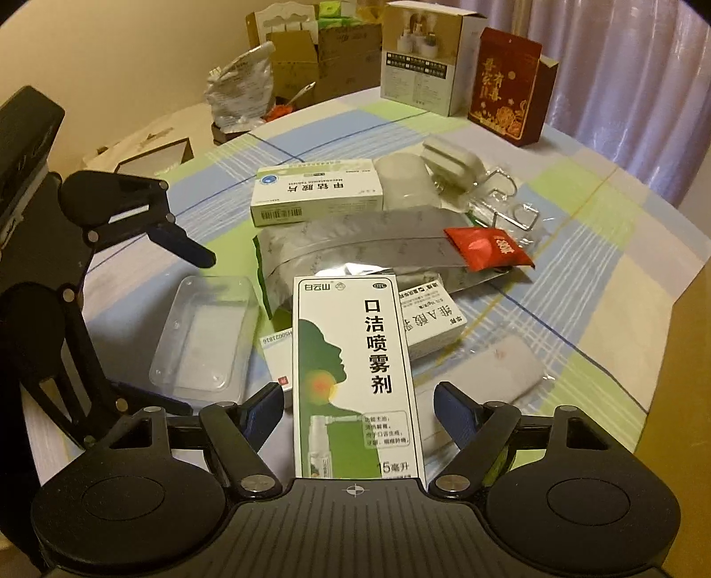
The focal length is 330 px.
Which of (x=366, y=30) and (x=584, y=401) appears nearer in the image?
(x=584, y=401)

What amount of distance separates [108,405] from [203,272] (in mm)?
150

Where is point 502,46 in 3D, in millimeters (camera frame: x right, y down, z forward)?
(200, -352, 310)

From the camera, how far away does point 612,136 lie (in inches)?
34.84

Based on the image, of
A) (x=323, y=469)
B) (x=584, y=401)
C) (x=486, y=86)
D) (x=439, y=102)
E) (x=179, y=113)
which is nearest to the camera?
(x=323, y=469)

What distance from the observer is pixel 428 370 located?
0.20m

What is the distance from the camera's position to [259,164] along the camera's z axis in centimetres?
35.9

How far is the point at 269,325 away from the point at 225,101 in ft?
3.40

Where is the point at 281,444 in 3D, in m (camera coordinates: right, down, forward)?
(-0.041, 0.078, 0.176)

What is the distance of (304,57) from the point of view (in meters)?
0.88

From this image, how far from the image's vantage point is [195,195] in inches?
12.78

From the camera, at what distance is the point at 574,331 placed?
220 millimetres

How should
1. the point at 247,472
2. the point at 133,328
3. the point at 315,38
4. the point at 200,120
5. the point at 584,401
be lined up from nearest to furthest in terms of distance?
the point at 247,472
the point at 584,401
the point at 133,328
the point at 315,38
the point at 200,120

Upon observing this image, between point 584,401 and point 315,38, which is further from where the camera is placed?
point 315,38

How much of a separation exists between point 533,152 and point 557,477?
47.8cm

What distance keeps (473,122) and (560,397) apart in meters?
0.43

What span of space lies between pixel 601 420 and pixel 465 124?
1.435ft

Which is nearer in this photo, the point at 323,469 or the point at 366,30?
the point at 323,469

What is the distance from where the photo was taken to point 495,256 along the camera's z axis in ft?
0.73

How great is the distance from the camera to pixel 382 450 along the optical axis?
13.1cm

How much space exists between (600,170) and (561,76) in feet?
3.12

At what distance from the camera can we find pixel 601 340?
214 millimetres

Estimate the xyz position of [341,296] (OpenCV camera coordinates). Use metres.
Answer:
(-0.007, -0.006, 0.168)
